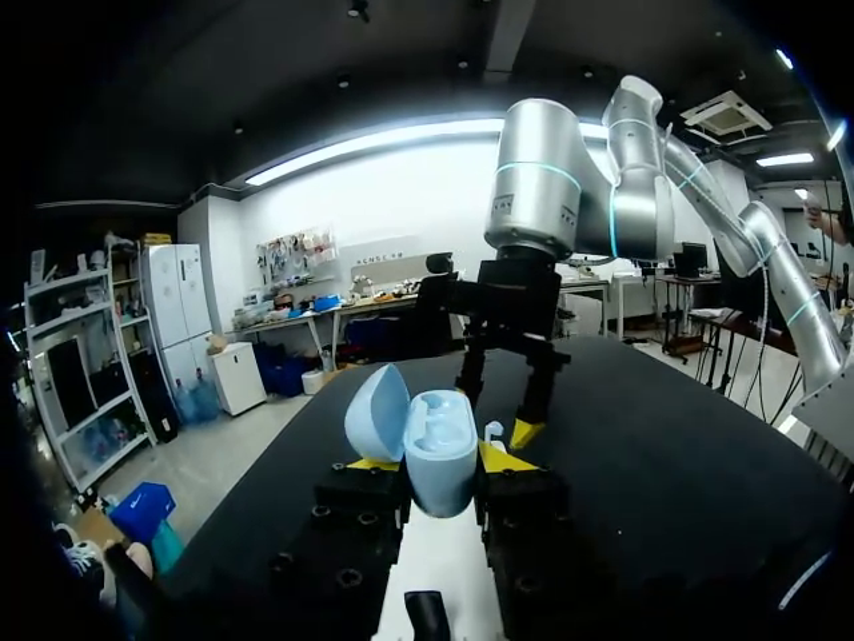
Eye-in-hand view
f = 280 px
How far away does the case sit from the point where this was shot?
1: 16 cm
2: 9 cm
2
Quick one: is the case under 1 cm wide?
1: No
2: Yes
1
